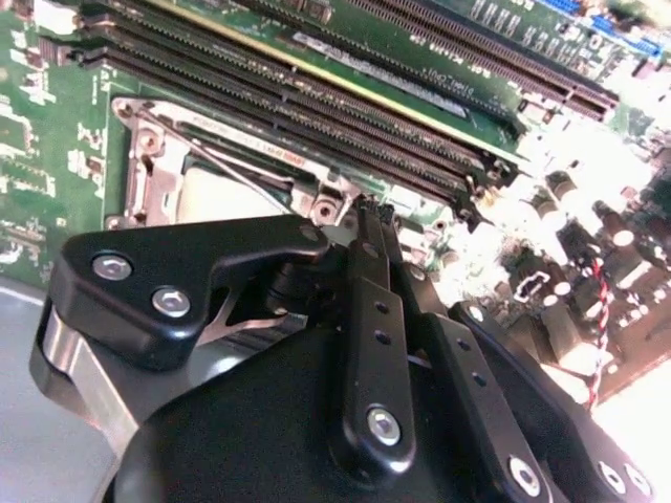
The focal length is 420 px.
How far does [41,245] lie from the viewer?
198 mm

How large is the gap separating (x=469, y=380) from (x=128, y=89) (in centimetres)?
14.5

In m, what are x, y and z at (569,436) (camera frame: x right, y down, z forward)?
(0.050, 0.039, 0.086)

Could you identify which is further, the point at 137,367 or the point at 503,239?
the point at 503,239

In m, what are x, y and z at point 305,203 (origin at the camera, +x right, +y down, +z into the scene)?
(-0.011, -0.017, 0.159)

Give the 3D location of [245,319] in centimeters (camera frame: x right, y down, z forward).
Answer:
(-2.3, 1.8, 10.6)

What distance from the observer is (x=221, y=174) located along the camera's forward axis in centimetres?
15.4

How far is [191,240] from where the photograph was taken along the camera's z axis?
0.090 meters

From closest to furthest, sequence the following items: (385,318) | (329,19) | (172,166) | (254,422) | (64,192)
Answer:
(254,422) → (385,318) → (329,19) → (172,166) → (64,192)

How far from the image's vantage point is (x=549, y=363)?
168 mm

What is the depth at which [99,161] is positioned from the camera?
0.165 m

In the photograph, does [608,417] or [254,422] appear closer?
[254,422]

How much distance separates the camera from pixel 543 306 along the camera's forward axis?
0.184 metres

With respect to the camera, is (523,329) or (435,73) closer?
(435,73)

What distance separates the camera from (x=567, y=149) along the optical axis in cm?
14.2

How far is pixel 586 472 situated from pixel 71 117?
19.0cm

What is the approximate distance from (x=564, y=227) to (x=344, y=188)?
0.286ft

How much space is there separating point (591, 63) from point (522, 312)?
107 millimetres

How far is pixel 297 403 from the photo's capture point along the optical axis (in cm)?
6.9

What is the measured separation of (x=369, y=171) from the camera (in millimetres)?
150

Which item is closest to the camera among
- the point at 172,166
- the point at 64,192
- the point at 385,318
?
the point at 385,318

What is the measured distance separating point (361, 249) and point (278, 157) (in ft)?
0.183

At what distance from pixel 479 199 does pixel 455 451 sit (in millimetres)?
91
